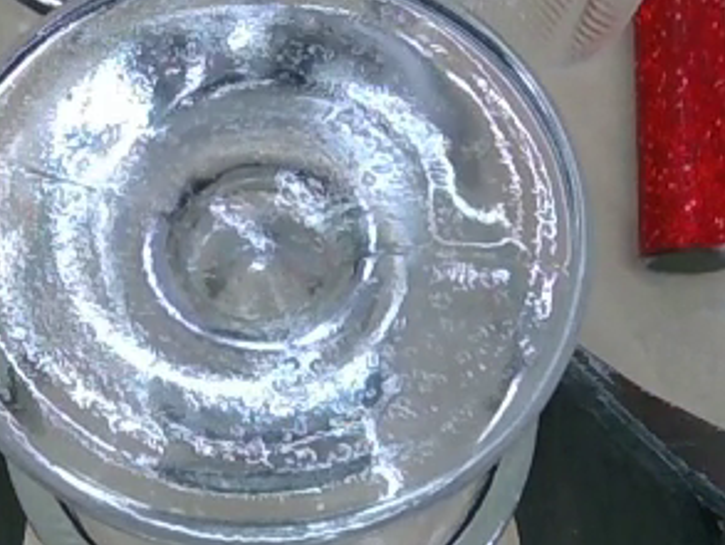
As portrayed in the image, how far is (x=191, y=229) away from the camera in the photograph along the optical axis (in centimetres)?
8.4

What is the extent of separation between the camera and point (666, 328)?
425 mm

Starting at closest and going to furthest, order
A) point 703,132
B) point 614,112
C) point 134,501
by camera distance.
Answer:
point 134,501
point 703,132
point 614,112

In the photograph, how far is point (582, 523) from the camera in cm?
11.1

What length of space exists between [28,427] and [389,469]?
3.0 centimetres

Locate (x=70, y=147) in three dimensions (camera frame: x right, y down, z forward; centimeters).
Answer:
(-2.6, -1.1, 8.4)

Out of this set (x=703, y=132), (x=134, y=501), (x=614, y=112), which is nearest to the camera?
(x=134, y=501)

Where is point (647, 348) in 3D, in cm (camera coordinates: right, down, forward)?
(11.9, 3.1, 42.2)

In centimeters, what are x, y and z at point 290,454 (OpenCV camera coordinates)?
(-0.6, 1.4, 7.8)

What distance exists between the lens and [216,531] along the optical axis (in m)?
0.076

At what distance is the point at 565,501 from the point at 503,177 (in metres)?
0.048

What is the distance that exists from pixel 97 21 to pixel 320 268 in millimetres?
31

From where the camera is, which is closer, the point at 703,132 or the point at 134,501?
the point at 134,501

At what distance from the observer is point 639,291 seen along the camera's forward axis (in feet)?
1.406

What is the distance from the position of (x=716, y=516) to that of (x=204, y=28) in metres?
0.059

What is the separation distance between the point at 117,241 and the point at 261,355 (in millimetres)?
16

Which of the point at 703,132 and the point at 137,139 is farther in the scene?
the point at 703,132

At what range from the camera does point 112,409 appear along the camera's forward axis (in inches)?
3.07

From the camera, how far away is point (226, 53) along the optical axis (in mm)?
88

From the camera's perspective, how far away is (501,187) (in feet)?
0.284

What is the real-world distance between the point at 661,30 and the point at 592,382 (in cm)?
35.8

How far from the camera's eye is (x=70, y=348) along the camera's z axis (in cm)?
7.9

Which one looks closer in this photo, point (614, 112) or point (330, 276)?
point (330, 276)
